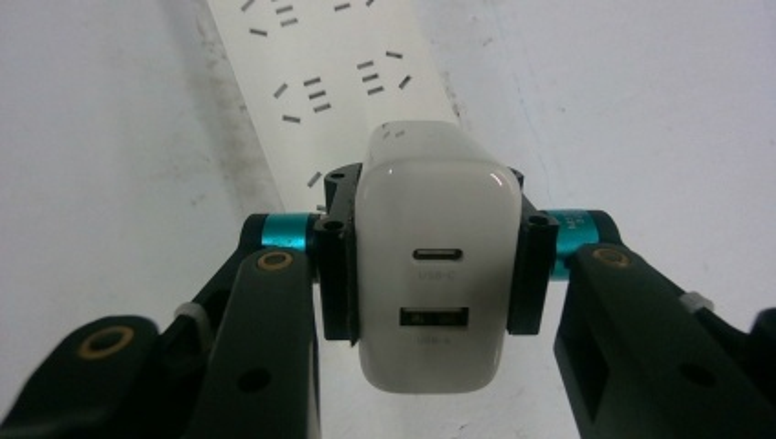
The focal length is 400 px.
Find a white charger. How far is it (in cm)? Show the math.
Location: (438, 192)
Endpoints: (357, 256), (513, 256)
Size in the image = 513 - 357 = 156 px
Physical size: about 3.3 cm
Distance from the camera = focal length * physical size / size in the image = 400 * 3.3 / 156 = 8.5 cm
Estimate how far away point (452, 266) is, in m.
0.083
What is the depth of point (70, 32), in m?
0.193
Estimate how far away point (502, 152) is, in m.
0.215
